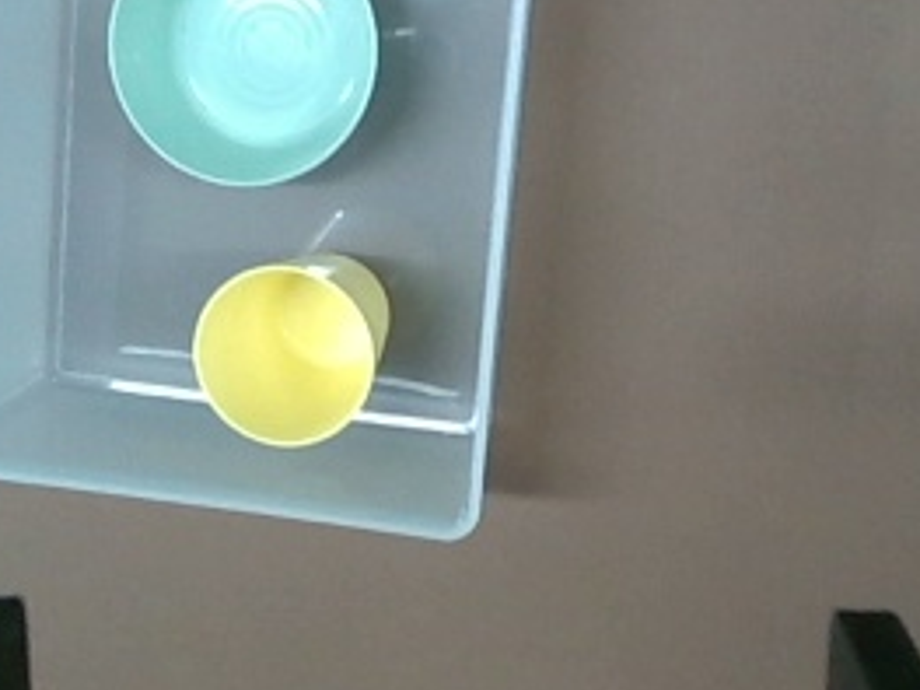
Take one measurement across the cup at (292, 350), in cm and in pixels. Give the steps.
Actual span ~ 7.8 cm
Edges: (292, 260), (292, 446)
Span in the image = 446 - 260 = 186 px
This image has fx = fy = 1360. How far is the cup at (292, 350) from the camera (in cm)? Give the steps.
Depth = focal length * actual span / span in the image = 1360 * 7.8 / 186 = 57.0 cm
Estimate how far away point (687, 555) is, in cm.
64.1
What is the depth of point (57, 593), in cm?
67.8
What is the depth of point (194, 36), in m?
0.64
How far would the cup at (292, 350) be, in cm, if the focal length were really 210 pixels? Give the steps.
Depth = focal length * actual span / span in the image = 210 * 7.8 / 186 = 8.8 cm
